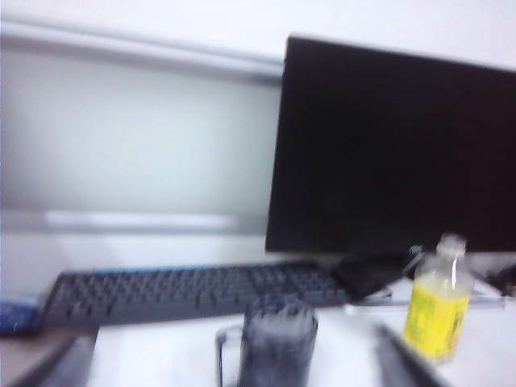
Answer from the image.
What is the Euclidean distance from the gripper fingertips to the cup, in cm? Tell me briefly.
The cup is 26.7 centimeters away.
how far in front of the tool tip is the bottle, along the approach
(in cm) Tell me briefly.
The bottle: 26.4 centimeters.
Does the bottle appear on the right-hand side relative to the gripper? Answer yes or no.
yes
